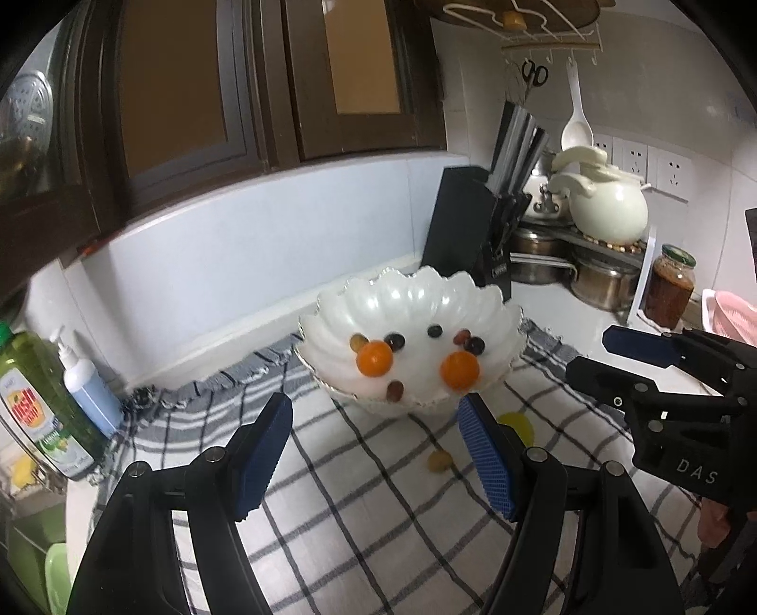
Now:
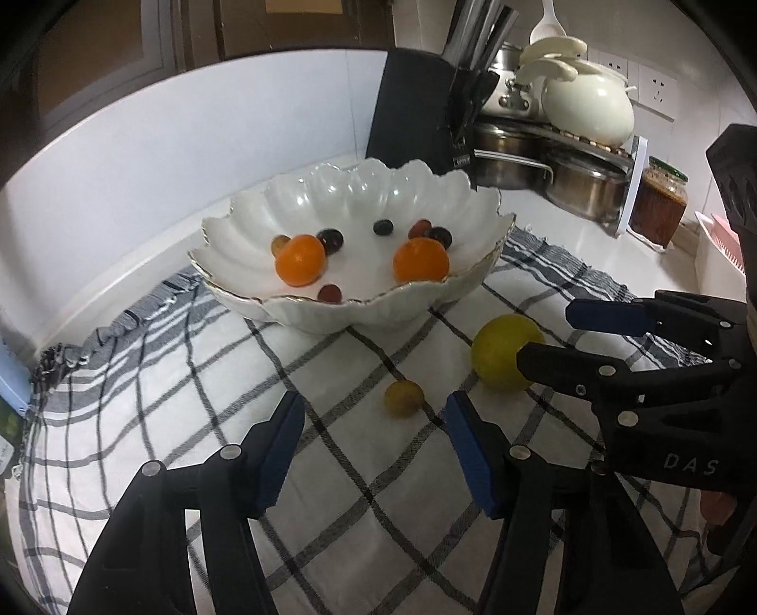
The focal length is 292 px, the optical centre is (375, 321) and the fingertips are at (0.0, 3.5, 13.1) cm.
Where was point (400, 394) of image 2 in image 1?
[437, 458]
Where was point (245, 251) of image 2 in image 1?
[331, 344]
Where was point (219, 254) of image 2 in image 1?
[314, 347]
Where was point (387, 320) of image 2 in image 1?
[435, 413]
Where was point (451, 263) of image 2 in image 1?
[481, 370]
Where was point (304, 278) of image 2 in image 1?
[377, 373]
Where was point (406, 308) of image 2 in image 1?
[447, 406]
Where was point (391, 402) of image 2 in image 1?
[431, 462]
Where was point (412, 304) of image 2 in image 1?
[451, 406]
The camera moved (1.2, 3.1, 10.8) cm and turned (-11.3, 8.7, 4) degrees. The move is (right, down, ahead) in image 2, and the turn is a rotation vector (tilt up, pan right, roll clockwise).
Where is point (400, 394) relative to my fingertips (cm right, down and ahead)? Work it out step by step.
Match in image 1: (437, 458)
Lens distortion: small
Without the rotation = (437, 458) rotated by (11.3, -8.7, -4) degrees = (396, 388)
Disparity in y = 388 - 394 = -6 px, too small to triangulate
Estimated depth: about 16.1 cm
Right of the camera = (x - centre x) * depth / focal length = (400 - 375) * 16.1 / 292 = 1.4 cm
Down from the camera = (y - centre y) * depth / focal length = (394 - 321) * 16.1 / 292 = 4.0 cm
From the fingertips = (right, down, depth) - fingertips = (1.4, 4.0, 16.1) - (0.0, 3.5, 13.1) = (1.4, 0.5, 3.0) cm
If I closed now, would that point be between the fingertips? no
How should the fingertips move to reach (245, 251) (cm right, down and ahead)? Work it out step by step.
Match in image 1: (331, 344)
Lens distortion: too large to triangulate
Estimated depth: about 27.2 cm
Right of the camera: about -13.2 cm
Down from the camera: about -7.2 cm
From the fingertips = (right, down, depth) - fingertips = (-13.2, -7.2, 27.2) - (0.0, 3.5, 13.1) = (-13.2, -10.7, 14.1) cm
If I closed now, would that point be between the fingertips? no
